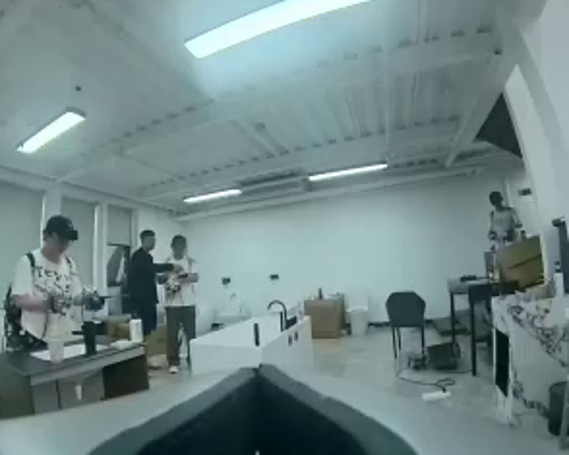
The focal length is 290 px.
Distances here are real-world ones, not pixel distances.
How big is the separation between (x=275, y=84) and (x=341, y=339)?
355.3 centimetres

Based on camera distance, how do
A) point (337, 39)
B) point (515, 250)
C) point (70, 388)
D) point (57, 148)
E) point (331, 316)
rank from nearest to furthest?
point (70, 388), point (337, 39), point (515, 250), point (57, 148), point (331, 316)

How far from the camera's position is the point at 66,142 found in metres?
2.920

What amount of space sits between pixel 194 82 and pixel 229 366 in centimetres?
244.9

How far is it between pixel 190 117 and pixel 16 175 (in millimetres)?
2692

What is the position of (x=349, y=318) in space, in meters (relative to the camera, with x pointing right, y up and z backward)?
(1.050, -1.454, -4.544)

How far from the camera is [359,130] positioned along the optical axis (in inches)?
143.22

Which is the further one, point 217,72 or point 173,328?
point 173,328

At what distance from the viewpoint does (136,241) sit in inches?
195.87

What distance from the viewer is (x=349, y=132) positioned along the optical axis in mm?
3670

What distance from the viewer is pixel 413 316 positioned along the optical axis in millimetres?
2934

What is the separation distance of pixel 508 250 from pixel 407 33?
2179 millimetres

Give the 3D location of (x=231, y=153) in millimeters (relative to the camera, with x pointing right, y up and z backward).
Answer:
(-740, 1038, -3973)

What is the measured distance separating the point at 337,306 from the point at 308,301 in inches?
18.42

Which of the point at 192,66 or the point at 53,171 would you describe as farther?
the point at 53,171

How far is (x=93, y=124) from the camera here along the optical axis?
2711 mm

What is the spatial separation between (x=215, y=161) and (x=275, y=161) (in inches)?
34.88

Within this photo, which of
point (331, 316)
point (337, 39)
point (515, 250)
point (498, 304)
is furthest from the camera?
point (331, 316)

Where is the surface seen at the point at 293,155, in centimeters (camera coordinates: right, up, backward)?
(13.1, 102.5, -410.6)

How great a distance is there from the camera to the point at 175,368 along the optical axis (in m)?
3.017

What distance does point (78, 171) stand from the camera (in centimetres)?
334.3

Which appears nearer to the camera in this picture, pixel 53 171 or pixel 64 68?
pixel 64 68

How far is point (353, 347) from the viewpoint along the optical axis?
3758 mm
